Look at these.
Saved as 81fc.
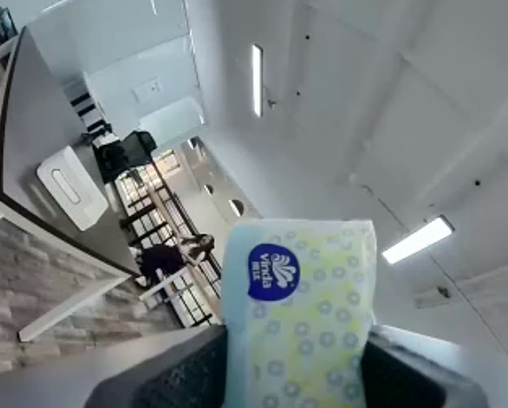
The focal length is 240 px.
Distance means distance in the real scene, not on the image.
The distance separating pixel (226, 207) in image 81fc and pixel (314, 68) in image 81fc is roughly 3.84 m.
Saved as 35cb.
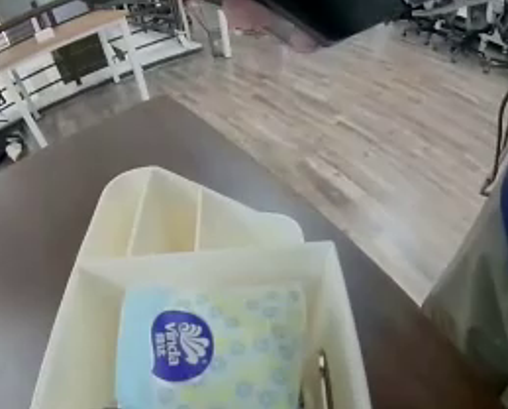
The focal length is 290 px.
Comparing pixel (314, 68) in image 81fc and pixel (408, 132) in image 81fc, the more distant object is pixel (314, 68) in image 81fc.
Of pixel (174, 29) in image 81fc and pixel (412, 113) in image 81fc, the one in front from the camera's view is pixel (412, 113) in image 81fc.
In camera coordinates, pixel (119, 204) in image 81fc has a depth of 4.35 m.
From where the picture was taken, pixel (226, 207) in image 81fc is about 6.15 m away.
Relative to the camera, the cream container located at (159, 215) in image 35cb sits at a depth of 0.17 m.
